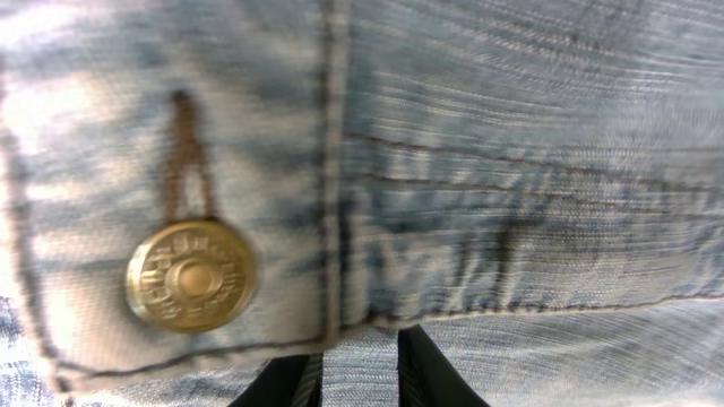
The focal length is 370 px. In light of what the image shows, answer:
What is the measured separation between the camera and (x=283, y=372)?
0.065m

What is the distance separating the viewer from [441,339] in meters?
0.106

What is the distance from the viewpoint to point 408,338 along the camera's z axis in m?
0.079

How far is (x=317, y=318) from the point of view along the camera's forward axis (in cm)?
9.4

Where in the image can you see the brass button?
[190,275]
